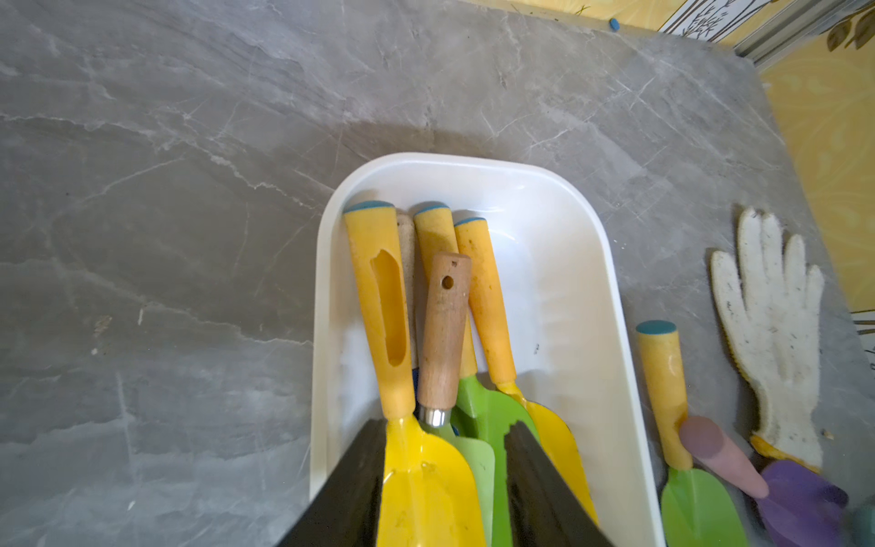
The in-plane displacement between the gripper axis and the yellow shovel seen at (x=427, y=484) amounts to 0.6 cm left and 8.3 cm down.
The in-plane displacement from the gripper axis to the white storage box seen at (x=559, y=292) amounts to 8.4 cm right and 2.4 cm down.
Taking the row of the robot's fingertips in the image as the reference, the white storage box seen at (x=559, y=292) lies above it.
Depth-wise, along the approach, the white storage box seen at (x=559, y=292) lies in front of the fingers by 11.9 cm.
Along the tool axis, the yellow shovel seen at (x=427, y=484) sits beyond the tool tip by 3.3 cm.
